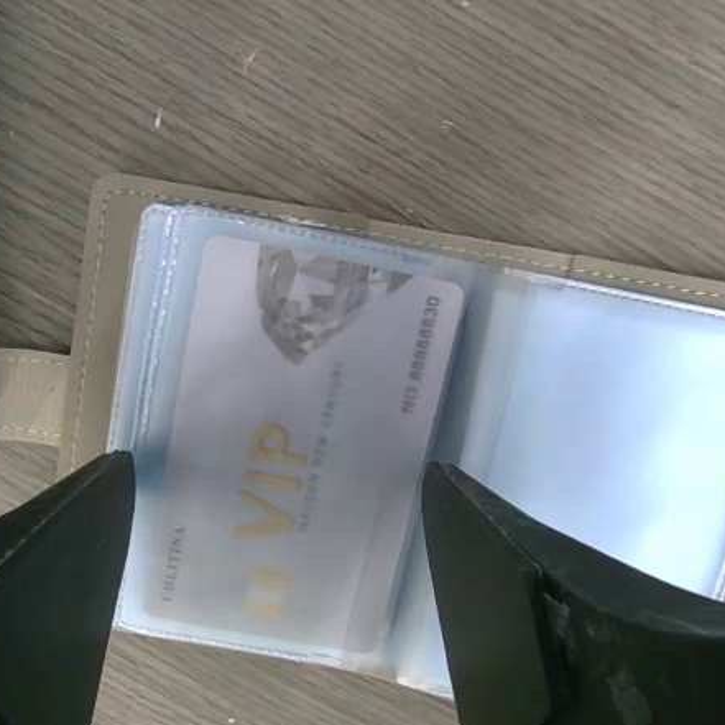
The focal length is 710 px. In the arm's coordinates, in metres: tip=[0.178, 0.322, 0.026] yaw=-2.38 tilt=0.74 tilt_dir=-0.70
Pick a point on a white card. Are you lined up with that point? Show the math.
White card: at (278, 502)
Going straight down, the gripper lands at: (272, 473)
Offset right in the picture ~ 0.002 m
Offset up in the picture ~ -0.006 m
Picture right, in the arm's axes = (cos(yaw), sin(yaw)) = (cos(-2.38), sin(-2.38)) = (-0.724, -0.690)
Picture up, in the arm's axes = (-sin(yaw), cos(yaw)) = (0.690, -0.724)
Move = offset right * picture right + offset up * picture up = 0.002 * (-0.724, -0.690) + (-0.006) * (0.690, -0.724) = (-0.006, 0.003) m
Target = tip + move = (0.178, 0.322) + (-0.006, 0.003) = (0.172, 0.325) m
Length of the move = sqrt((-0.006)**2 + 0.003**2) = 0.007 m
Lined up (within 0.02 m)? 0.007 < 0.02, so yes
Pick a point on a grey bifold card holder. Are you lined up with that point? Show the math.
Grey bifold card holder: at (318, 349)
Going straight down, the gripper lands at: (272, 473)
Offset right in the picture ~ 0.009 m
Offset up in the picture ~ 0.027 m
Picture right, in the arm's axes = (cos(yaw), sin(yaw)) = (cos(-2.38), sin(-2.38)) = (-0.724, -0.690)
Picture up, in the arm's axes = (-sin(yaw), cos(yaw)) = (0.690, -0.724)
Move = offset right * picture right + offset up * picture up = 0.009 * (-0.724, -0.690) + 0.027 * (0.690, -0.724) = (0.012, -0.026) m
Target = tip + move = (0.178, 0.322) + (0.012, -0.026) = (0.190, 0.296) m
Length of the move = sqrt(0.012**2 + (-0.026)**2) = 0.029 m
Lined up (within 0.02 m)? 0.029 >= 0.02, so no
